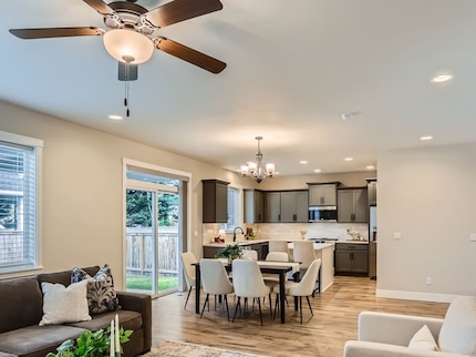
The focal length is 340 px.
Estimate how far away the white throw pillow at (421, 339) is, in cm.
223.8
